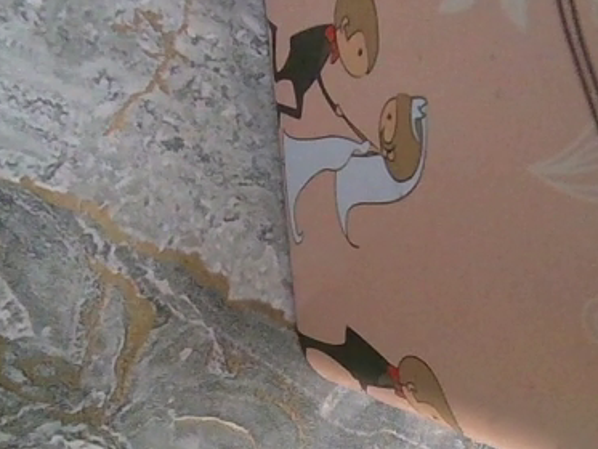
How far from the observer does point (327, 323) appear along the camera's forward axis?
0.103 metres

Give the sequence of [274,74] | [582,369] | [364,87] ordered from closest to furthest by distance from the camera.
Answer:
1. [582,369]
2. [364,87]
3. [274,74]

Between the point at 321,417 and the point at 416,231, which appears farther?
the point at 321,417

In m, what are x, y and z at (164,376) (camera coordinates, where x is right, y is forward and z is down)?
(-0.022, 0.101, 0.025)

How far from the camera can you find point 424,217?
0.262ft

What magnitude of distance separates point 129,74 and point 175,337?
0.139ft

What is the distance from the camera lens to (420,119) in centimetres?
7.9

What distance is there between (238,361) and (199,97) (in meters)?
0.045

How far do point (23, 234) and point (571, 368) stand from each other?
0.074m

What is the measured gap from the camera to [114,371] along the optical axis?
0.319 ft

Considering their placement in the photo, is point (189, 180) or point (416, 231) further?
point (189, 180)

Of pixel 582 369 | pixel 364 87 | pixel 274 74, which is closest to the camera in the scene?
pixel 582 369

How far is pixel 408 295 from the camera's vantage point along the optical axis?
0.084 meters

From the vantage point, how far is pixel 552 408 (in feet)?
0.213

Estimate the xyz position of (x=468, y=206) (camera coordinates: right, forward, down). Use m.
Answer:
(0.019, 0.073, -0.002)

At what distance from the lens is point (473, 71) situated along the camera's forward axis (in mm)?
71

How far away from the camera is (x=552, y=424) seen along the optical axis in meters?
0.065

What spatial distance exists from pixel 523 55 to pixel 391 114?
22 mm

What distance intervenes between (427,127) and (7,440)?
7.4 cm

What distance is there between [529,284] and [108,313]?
63 mm

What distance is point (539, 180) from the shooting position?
0.064m

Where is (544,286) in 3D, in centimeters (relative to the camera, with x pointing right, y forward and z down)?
(2.5, 6.5, 0.6)
